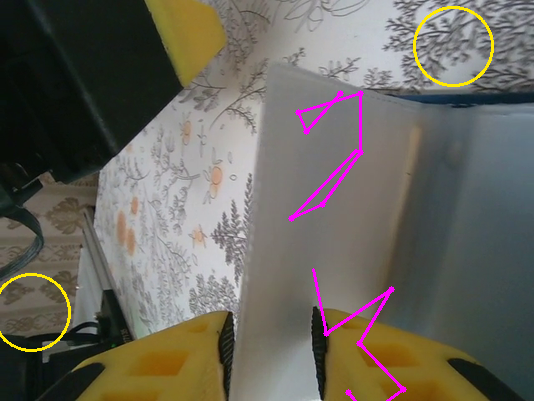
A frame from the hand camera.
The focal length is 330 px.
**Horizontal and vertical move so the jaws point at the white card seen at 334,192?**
About 0.6 inches right and 1.4 inches up.

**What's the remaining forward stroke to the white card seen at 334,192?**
0.4 inches or so.

